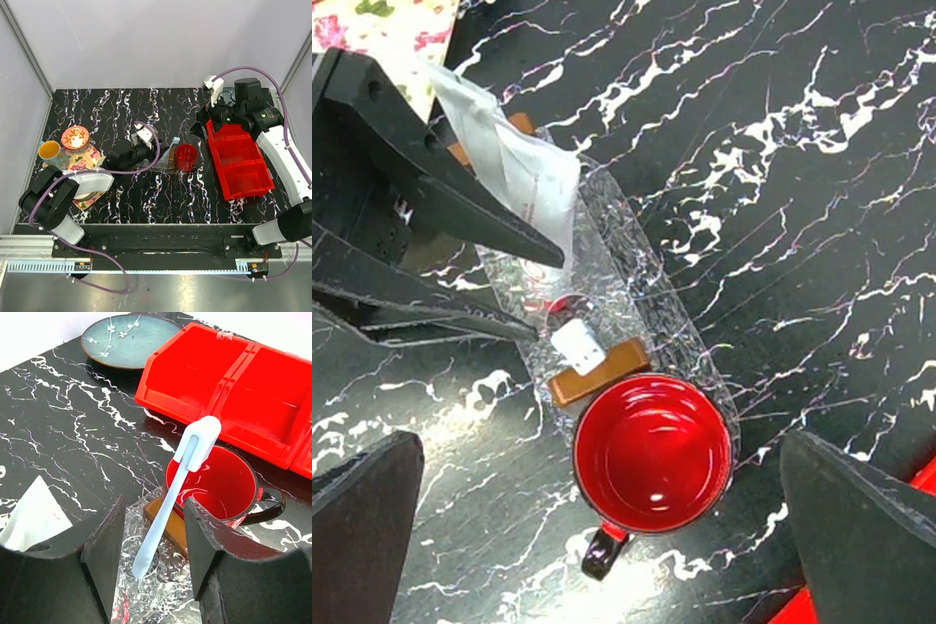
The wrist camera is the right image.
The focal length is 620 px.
Q1. how far in front of the tool tip is the mug near (653, 455), along the approach
Reply in plain English.
A1. The mug near (653, 455) lies ahead of the gripper tips, along the gripper axis, by 0.122 meters.

Q2. I'm aiming for the mug near (653, 455): left or right from here? Reply in plain English.
A2. To line up with the mug near (653, 455), the gripper must shift right.

